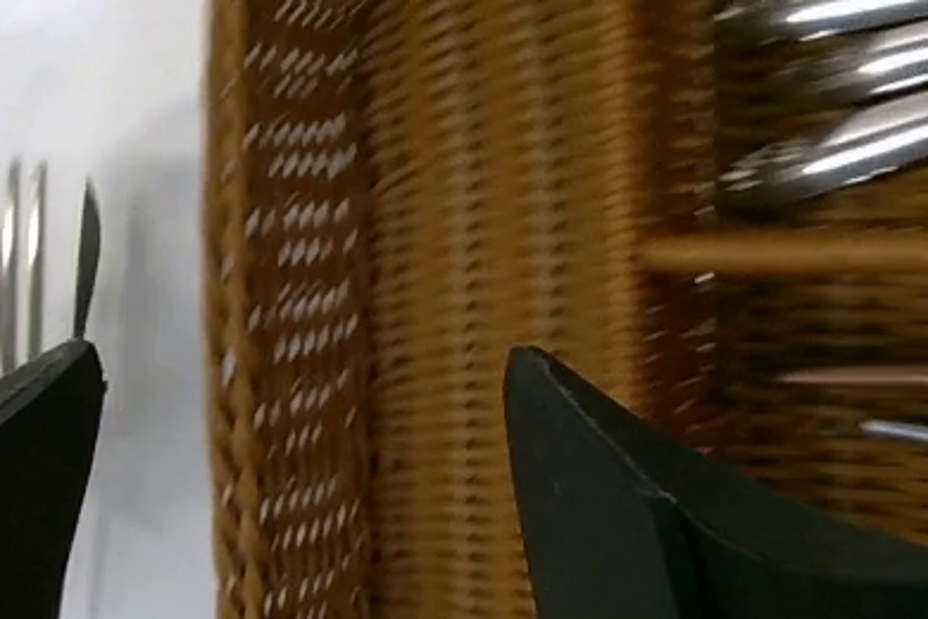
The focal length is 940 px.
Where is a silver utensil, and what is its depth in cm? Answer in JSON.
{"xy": [910, 129], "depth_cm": 20.4}
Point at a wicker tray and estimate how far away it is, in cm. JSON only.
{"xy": [481, 105], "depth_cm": 27.7}
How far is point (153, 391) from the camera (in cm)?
39.3
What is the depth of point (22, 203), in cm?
45.6
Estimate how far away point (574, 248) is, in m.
0.26
